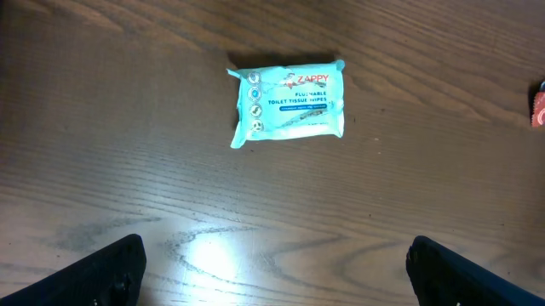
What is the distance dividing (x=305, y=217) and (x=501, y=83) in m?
0.32

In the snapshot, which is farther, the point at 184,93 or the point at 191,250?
the point at 191,250

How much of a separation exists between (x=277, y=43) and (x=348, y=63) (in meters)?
0.09

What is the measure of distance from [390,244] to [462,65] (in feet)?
0.81

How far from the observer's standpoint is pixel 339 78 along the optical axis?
0.928ft

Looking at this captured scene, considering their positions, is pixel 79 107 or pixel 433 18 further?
pixel 433 18

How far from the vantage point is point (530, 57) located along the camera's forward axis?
0.36 metres

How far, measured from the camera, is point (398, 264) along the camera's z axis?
377 millimetres

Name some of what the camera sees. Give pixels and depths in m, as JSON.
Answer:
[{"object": "teal wipes pack", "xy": [288, 101], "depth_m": 0.273}]

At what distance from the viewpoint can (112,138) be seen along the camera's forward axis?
0.27 m

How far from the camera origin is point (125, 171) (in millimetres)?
282

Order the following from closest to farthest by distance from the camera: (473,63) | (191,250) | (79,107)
1. (79,107)
2. (191,250)
3. (473,63)

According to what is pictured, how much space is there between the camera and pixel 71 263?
0.940 feet

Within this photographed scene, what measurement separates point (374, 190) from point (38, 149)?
366mm

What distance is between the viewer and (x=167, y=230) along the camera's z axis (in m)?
0.30

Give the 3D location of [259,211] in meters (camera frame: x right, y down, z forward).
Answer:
(-0.018, 0.067, 0.321)

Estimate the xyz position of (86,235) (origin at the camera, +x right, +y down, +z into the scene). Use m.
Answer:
(-0.196, 0.086, 0.285)

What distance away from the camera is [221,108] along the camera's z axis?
29.2 cm
